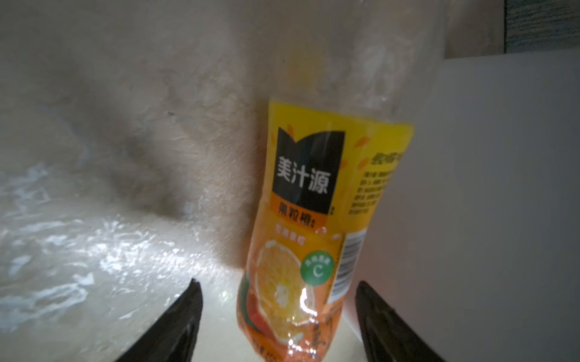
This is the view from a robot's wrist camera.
**Report the depth value at the surface at (145, 161). Measure in cm. Answer in a sentence.**
It's 9.1cm away.

**By what amount is the surface at (492, 183) deeper than the surface at (281, 125) in cm? Answer in a sentence.**
The surface at (492, 183) is 2.8cm farther back.

**Taking depth into account, what's the distance between the surface at (145, 161) and the surface at (133, 90) in cm? Answer in a sentence.**
It comes to 2.8cm.

**What distance separates the surface at (492, 183) from the surface at (261, 348) in cm? Tell me briefly.**
Just about 14.4cm.

**what depth is the surface at (133, 90) at
Measure in cm. Tell me briefly.**
8.0cm.

**depth from camera for the surface at (261, 348)
Measure in cm. Tell me briefly.**
Looks like 10.4cm.

